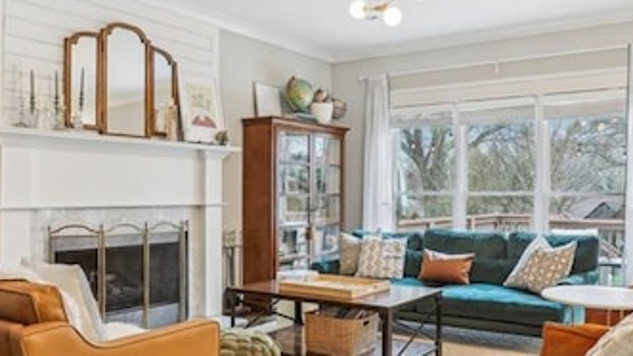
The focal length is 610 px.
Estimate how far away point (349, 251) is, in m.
5.172
